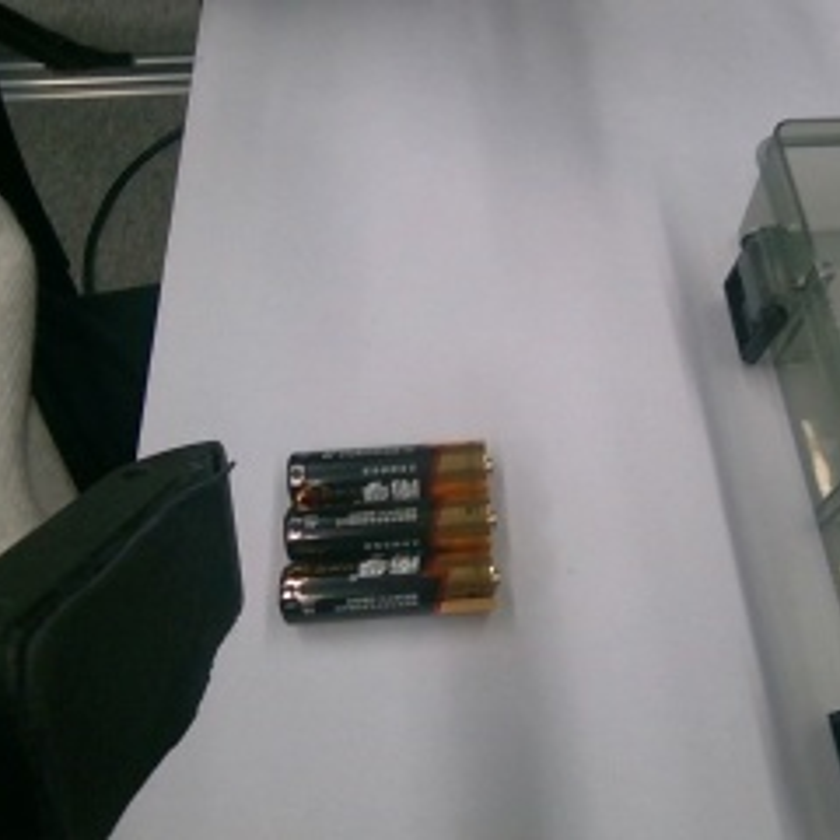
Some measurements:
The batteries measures 0.049 metres across.
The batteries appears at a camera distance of 0.179 metres.
